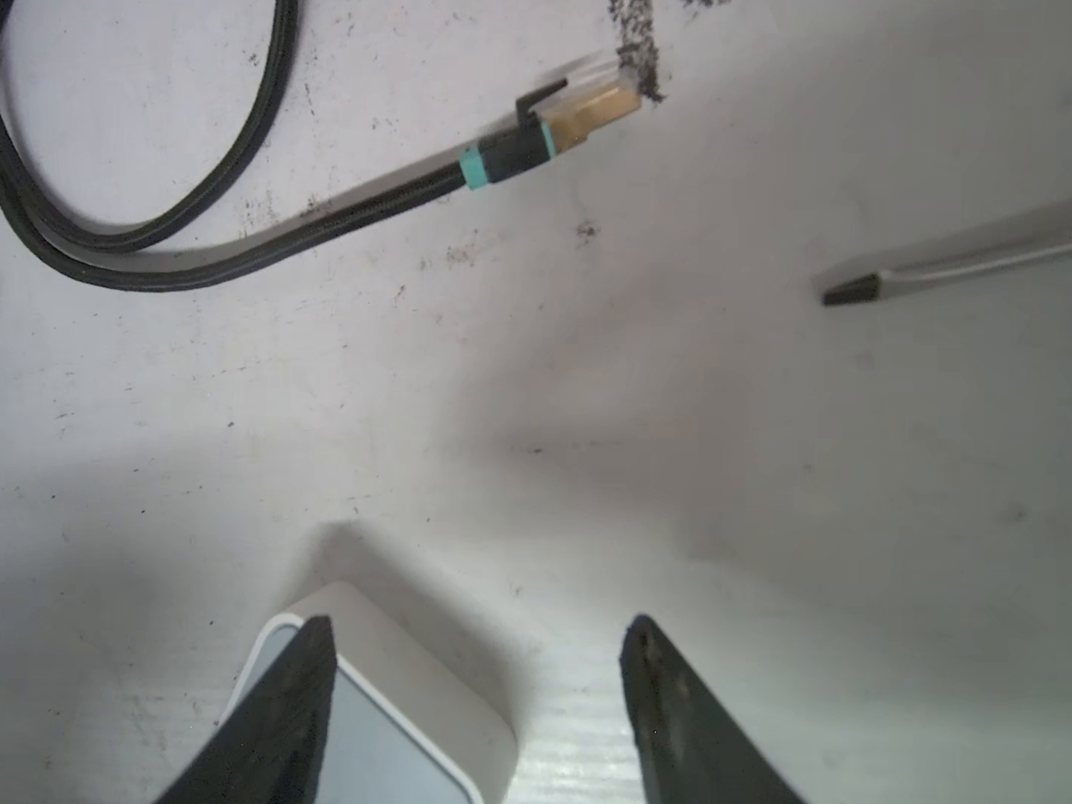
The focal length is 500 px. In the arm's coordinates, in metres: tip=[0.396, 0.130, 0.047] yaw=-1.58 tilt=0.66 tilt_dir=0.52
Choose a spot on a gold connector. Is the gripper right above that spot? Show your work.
Gold connector: pixel (592, 111)
Where the gripper would land: (528, 580)
Gap right in the image ≈ 0.020 m
Gap up in the image ≈ 0.103 m
Image right, in the arm's axes = (cos(yaw), sin(yaw)) = (cos(-1.58), sin(-1.58)) = (-0.009, -1.000)
Image up, in the arm's axes = (-sin(yaw), cos(yaw)) = (1.000, -0.009)
Move = gap right × image right + gap up × image up = 0.020 × (-0.009, -1.000) + 0.103 × (1.000, -0.009) = (0.103, -0.021) m
Target = tip + move = (0.396, 0.130) + (0.103, -0.021) = (0.499, 0.109) m
Distance to move = √(0.103² + (-0.021)²) = 0.105 m
Lined up (within 0.02 m)? 0.105 ≥ 0.02, so no
